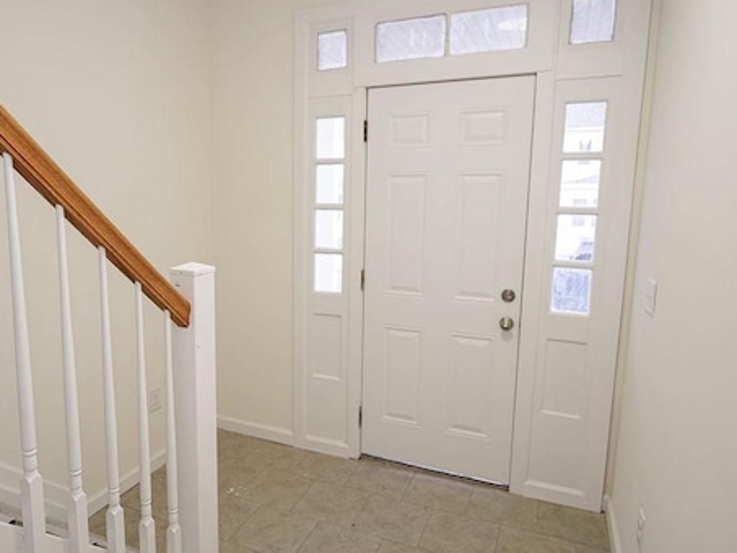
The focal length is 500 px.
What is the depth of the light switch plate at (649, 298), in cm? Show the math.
Edge pixels: (651, 279), (649, 316)
True span ~ 13.9 cm
Span in pixels = sqrt((651 - 649)**2 + (316 - 279)**2) = 37 px
Distance = focal length * true span / span in pixels = 500 * 13.9 / 37 = 187.8 cm
